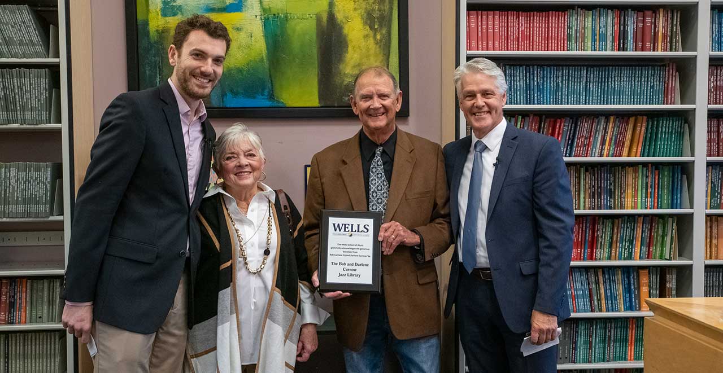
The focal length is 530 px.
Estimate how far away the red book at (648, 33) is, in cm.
311.3
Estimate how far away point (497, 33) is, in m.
3.048
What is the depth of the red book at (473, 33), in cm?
304.3
